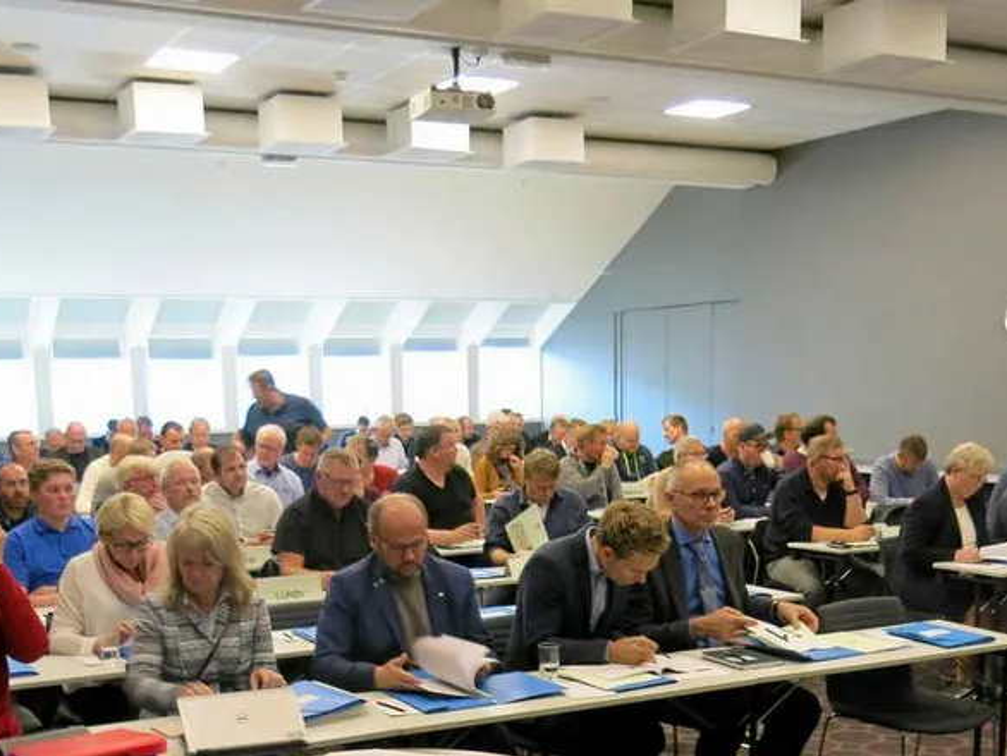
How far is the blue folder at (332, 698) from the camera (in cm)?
293.8
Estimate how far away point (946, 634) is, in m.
3.783
